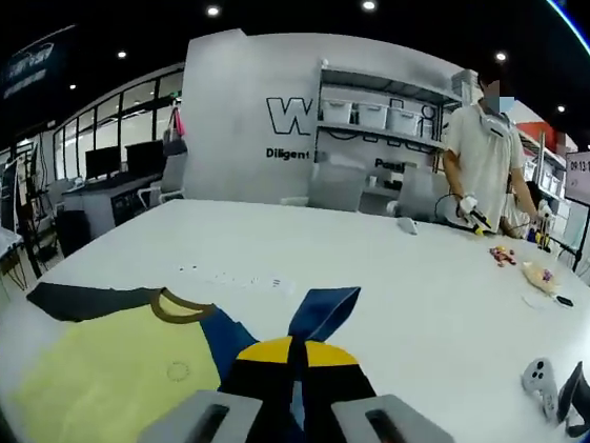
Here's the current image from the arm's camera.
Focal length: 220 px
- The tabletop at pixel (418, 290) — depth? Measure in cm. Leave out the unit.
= 42.9
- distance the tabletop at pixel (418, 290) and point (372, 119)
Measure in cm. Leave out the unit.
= 180.6
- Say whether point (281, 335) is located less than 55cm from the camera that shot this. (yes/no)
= yes
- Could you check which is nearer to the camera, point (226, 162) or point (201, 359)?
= point (201, 359)
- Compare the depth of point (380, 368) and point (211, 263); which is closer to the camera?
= point (380, 368)
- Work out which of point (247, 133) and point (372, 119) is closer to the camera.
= point (372, 119)
